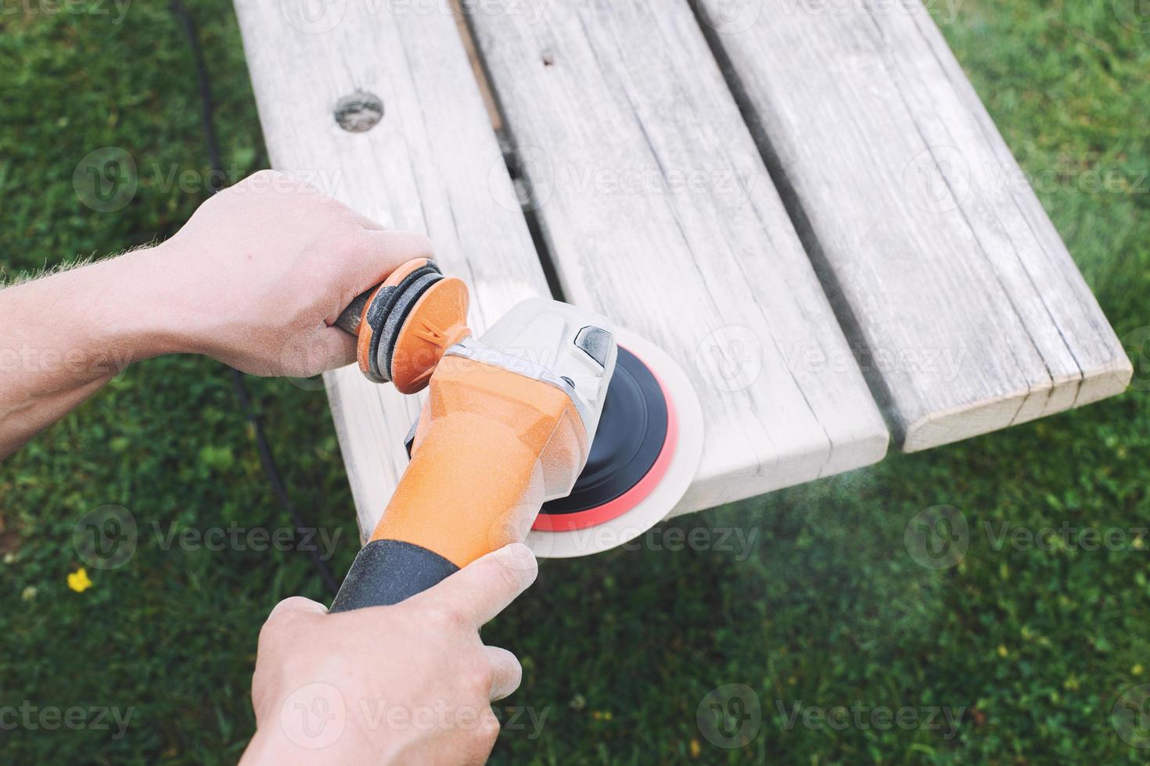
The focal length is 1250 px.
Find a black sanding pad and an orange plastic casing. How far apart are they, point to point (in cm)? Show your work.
Black sanding pad: at (620, 438), depth ≈ 75.5 cm
Orange plastic casing: at (484, 460), depth ≈ 62.9 cm
Gap across the image ≈ 7.3 cm
Depth gap = 75.5 - 62.9 = 12.6 cm
Total distance = √(gap across the image² + depth gap²) = √(7.3² + 12.6²) = 14.6 cm
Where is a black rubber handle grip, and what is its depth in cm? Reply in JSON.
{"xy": [390, 574], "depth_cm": 60.8}
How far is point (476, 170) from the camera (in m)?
0.86
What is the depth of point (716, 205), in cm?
84.1
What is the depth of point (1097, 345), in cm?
79.4
